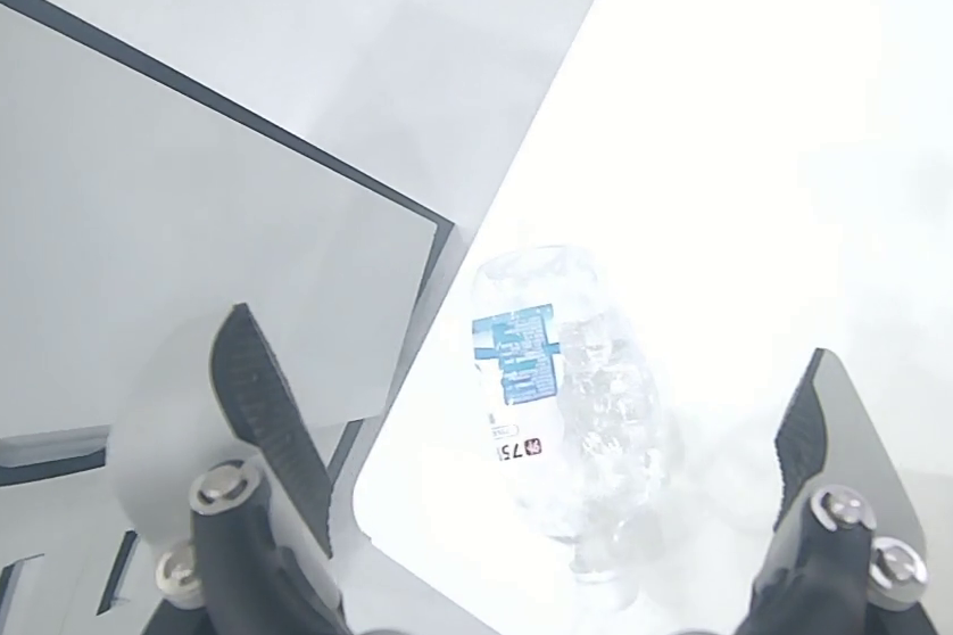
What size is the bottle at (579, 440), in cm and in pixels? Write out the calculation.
Physical span ≈ 20.0 cm
Edges: (541, 247), (613, 605)
Span in the image = √((613 - 541)² + (605 - 247)²) = 365 px
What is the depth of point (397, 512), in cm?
33.1
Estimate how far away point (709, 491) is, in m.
0.291
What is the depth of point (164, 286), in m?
0.498
